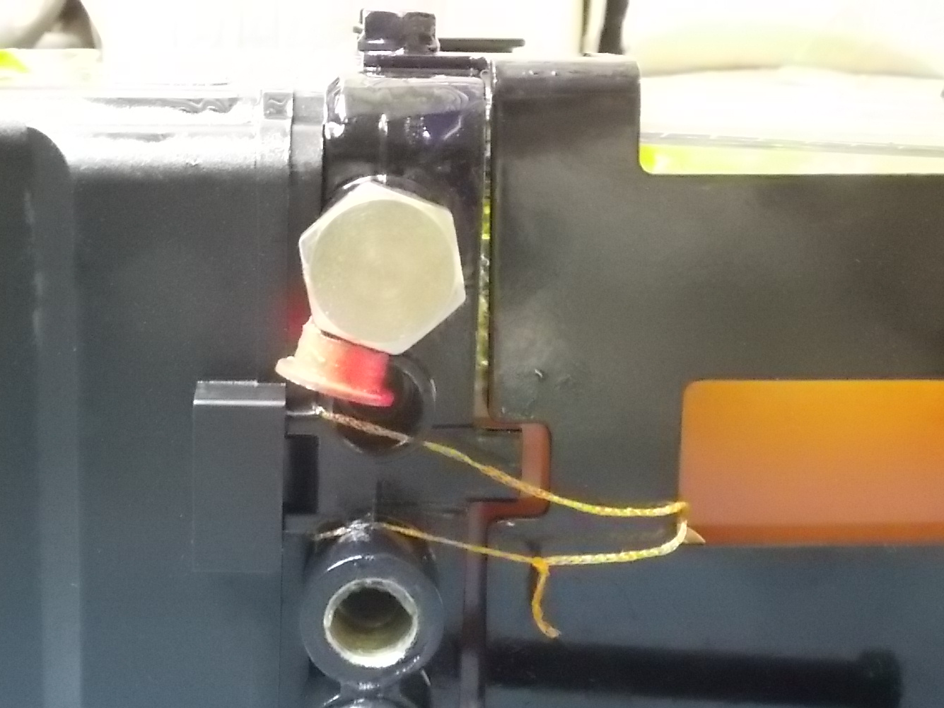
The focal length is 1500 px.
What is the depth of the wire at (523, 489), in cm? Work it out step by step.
Opposite edges: (314, 412), (686, 509)
Real span ≈ 9.2 cm
Span in pixels = √((686 − 314)² + (509 − 412)²) = 384 px
Distance = focal length × real span ÷ span in pixels = 1500 × 9.2 ÷ 384 = 35.9 cm
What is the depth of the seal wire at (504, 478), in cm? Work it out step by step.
Opposite edges: (313, 409), (688, 507)
Real span ≈ 9.3 cm
Span in pixels = √((688 − 313)² + (507 − 409)²) = 388 px
Distance = focal length × real span ÷ span in pixels = 1500 × 9.3 ÷ 388 = 36.0 cm
